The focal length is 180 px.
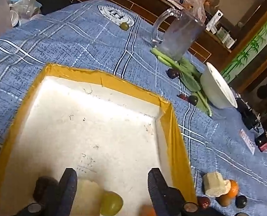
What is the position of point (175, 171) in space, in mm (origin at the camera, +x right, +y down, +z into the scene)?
(54, 77, 214)

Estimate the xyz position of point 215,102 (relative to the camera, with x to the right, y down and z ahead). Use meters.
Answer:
(0.220, -0.019, 0.454)

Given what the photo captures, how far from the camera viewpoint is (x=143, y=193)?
19.9cm

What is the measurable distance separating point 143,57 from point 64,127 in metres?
0.28

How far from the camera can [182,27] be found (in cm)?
43.0

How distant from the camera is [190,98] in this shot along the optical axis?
401mm

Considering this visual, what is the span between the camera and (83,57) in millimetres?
292

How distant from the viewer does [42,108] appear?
19.8 cm

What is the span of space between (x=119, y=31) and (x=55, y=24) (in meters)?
0.18

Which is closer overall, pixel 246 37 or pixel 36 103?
pixel 36 103

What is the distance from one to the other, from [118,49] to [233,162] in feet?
1.19

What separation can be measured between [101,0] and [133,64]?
379mm

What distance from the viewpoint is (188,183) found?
0.19m

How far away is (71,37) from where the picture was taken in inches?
12.42

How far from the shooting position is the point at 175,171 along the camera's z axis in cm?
21.4

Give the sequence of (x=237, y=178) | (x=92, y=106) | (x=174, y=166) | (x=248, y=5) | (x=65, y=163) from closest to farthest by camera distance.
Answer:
(x=65, y=163) → (x=174, y=166) → (x=92, y=106) → (x=237, y=178) → (x=248, y=5)

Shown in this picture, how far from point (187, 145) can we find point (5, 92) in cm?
29.4

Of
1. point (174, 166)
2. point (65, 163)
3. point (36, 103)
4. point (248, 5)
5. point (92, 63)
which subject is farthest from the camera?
point (248, 5)

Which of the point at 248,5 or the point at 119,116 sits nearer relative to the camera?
the point at 119,116

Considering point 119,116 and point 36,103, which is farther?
point 119,116

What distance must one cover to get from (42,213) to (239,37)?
4.523ft

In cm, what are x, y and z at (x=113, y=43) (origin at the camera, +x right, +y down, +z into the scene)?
(-4.2, -14.6, 39.0)

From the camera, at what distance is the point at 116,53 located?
0.36 metres
